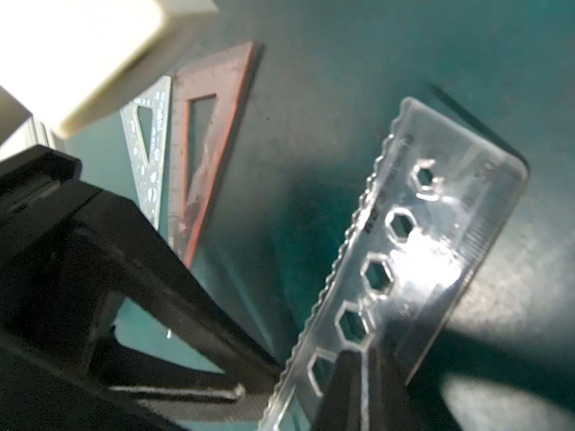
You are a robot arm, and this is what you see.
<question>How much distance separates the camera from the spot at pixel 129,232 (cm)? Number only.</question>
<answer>12.0</answer>
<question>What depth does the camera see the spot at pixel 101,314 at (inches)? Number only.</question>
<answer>4.8</answer>
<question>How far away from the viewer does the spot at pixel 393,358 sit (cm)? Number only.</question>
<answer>9.7</answer>
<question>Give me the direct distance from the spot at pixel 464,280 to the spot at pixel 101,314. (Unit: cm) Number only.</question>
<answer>9.9</answer>
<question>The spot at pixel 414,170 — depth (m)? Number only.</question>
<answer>0.092</answer>
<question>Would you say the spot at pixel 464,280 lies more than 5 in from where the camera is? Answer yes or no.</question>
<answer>no</answer>
